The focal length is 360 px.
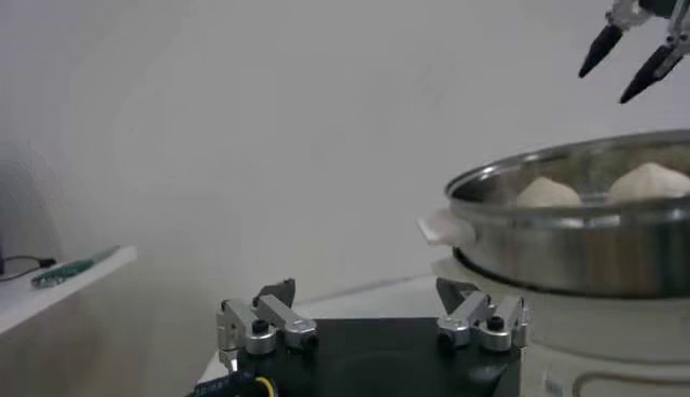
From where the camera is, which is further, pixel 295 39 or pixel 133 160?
pixel 133 160

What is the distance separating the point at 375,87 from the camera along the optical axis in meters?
0.644

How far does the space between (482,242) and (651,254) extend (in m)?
0.124

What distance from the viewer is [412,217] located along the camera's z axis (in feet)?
2.274

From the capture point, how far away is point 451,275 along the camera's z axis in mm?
385

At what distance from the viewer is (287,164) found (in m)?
0.677

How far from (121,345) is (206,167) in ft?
1.450

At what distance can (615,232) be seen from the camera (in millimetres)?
247

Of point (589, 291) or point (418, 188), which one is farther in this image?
point (418, 188)

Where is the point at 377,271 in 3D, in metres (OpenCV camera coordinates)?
(0.066, 0.135, 0.718)

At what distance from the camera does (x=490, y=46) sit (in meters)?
0.625

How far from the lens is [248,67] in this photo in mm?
642

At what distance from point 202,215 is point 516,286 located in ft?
1.924

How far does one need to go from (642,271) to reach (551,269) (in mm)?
56

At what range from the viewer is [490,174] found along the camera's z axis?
1.546 ft

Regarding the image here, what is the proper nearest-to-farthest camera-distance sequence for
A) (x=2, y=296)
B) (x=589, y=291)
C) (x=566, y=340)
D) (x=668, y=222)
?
(x=668, y=222), (x=589, y=291), (x=566, y=340), (x=2, y=296)

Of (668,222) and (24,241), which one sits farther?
(24,241)

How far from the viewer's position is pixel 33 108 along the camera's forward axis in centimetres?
66.6

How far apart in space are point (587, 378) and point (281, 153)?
552mm

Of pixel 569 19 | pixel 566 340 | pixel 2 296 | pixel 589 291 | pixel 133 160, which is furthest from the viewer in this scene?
pixel 133 160

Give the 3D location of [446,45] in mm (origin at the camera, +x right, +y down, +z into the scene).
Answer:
(180, -280, 626)

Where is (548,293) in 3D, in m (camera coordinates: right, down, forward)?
(0.164, 0.072, 0.284)

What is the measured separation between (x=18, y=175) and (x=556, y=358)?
36.62 inches
